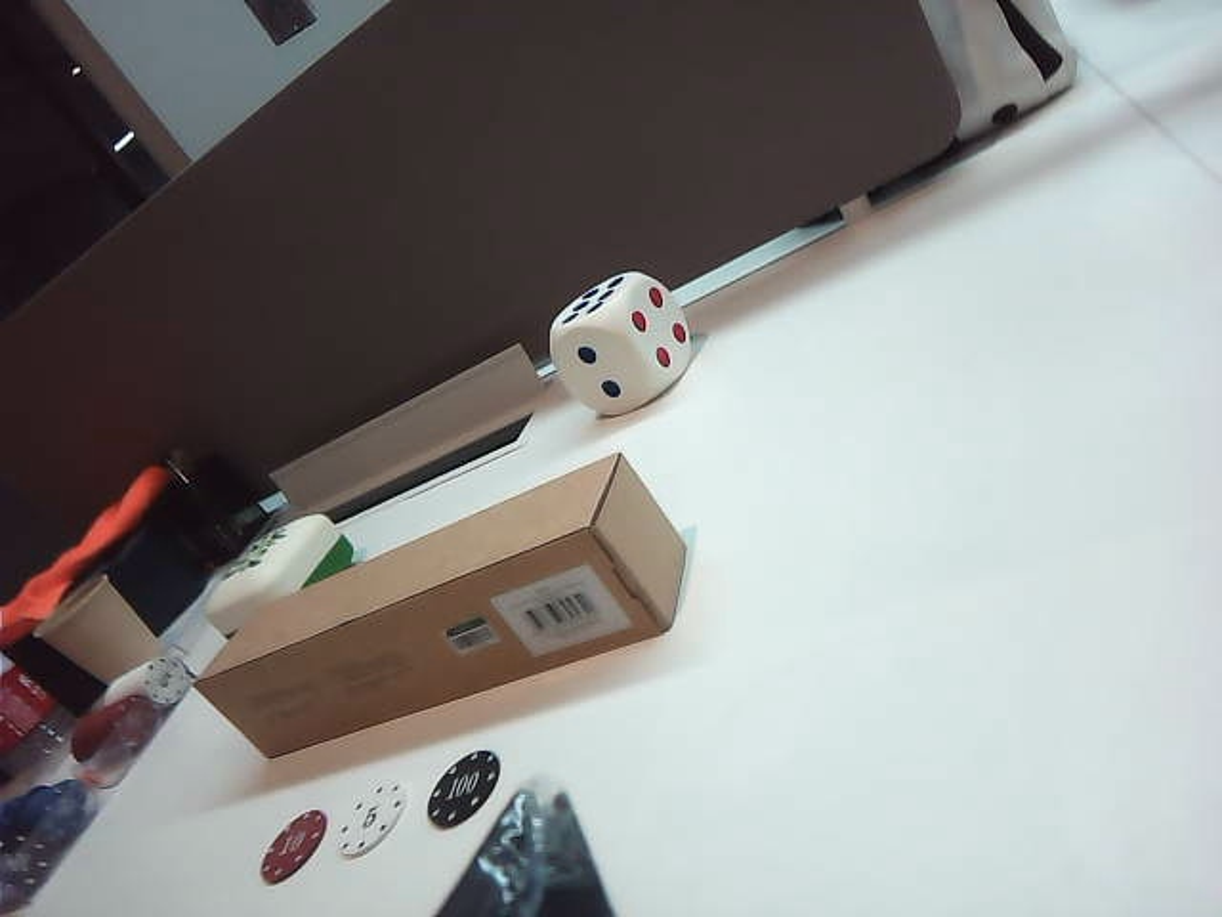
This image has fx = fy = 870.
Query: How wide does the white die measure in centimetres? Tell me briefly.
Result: Probably around 11.0 cm.
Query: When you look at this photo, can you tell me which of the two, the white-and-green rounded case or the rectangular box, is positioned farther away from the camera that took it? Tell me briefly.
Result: I think the white-and-green rounded case.
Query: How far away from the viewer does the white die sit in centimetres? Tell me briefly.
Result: The depth is 62.8 cm.
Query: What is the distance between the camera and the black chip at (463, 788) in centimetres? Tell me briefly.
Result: The camera is 39.4 cm from the black chip at (463, 788).
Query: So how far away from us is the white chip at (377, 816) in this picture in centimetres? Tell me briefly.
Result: About 41.5 cm from the camera.
